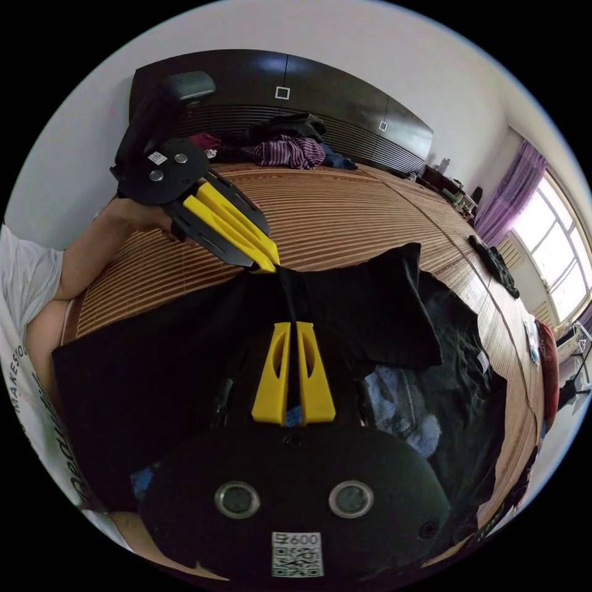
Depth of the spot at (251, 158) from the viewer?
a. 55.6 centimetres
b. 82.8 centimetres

a. 55.6 centimetres

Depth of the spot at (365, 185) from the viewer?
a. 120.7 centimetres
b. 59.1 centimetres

b. 59.1 centimetres

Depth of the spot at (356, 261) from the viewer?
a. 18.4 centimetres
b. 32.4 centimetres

b. 32.4 centimetres

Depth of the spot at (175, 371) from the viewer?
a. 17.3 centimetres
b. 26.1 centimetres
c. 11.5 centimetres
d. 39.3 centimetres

a. 17.3 centimetres

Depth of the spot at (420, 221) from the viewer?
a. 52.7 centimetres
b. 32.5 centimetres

a. 52.7 centimetres

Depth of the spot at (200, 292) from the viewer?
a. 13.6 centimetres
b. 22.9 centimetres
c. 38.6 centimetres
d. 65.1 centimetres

b. 22.9 centimetres

